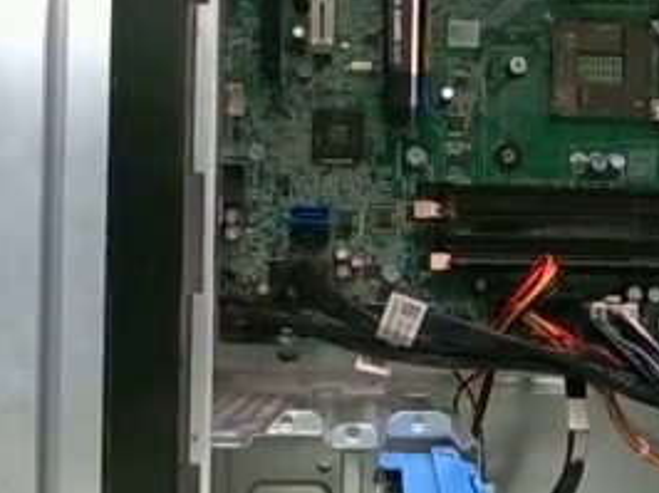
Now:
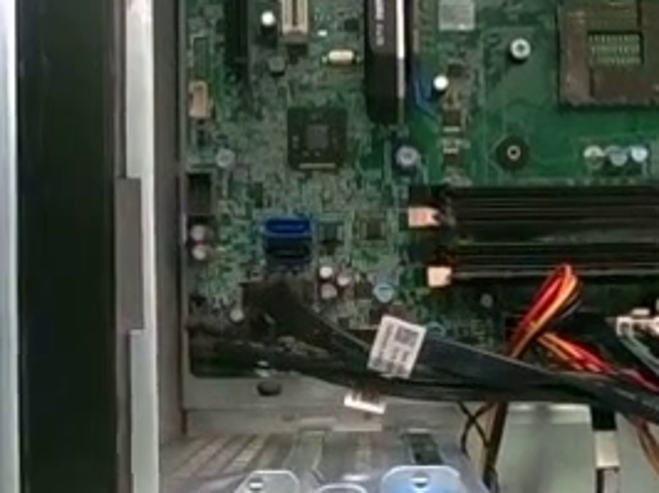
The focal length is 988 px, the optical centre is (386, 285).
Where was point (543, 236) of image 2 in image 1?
[532, 230]
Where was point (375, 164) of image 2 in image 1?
[388, 162]
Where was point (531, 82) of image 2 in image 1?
[526, 95]
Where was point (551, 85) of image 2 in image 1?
[543, 98]
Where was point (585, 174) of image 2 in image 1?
[571, 177]
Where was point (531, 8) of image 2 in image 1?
[529, 30]
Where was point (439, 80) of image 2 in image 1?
[446, 90]
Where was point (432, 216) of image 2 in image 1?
[435, 209]
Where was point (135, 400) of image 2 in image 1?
[194, 349]
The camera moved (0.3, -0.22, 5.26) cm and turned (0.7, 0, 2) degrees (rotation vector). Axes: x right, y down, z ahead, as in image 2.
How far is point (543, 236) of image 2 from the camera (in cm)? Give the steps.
Match in image 1: (532, 230)
Lens distortion: small
Corrected for the turn = (532, 230) rotated by (-0.7, 0, -2) degrees = (530, 237)
Parallax in x = 530 - 543 = -13 px
Pixels from centre = 530 - 386 = 144 px
Depth = (focal length * move right - pixels from centre * move ahead) / parallax = (988 * 0.3 - 144 * 5.26) / (-13) = (296.4 - 757.44) / (-13) = -461.04 / (-13) = 35.5 cm
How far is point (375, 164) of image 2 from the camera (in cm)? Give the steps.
Match in image 1: (388, 162)
Lens distortion: small
Corrected for the turn = (388, 162) rotated by (-0.7, 0, -2) degrees = (384, 174)
Parallax in y = 174 - 164 = 10 px
Pixels from centre = 174 - 285 = -111 px
Depth = (focal length * move down - pixels from centre * move ahead) / parallax = (988 * (-0.22) - (-111) * 5.26) / 10 = (-217.36 - (-583.86)) / 10 = 366.5 / 10 = 36.6 cm
